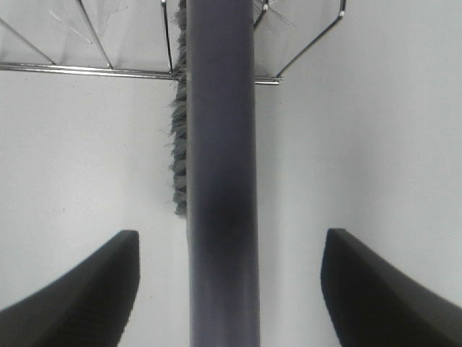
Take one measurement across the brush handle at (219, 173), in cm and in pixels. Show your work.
Actual size ≈ 2.9 cm
Edge pixels: (186, 174), (255, 172)
Apparent size = sqrt((255 - 186)^2 + (174 - 172)^2) = 69 px
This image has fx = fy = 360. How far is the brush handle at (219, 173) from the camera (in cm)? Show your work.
Distance from the camera = focal length * actual size / apparent size = 360 * 2.9 / 69 = 15.1 cm
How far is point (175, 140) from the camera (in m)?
0.26
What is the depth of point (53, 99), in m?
0.24
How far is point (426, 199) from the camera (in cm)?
28.7
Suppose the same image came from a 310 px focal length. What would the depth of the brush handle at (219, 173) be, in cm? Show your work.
Distance from the camera = focal length * actual size / apparent size = 310 * 2.9 / 69 = 13.0 cm
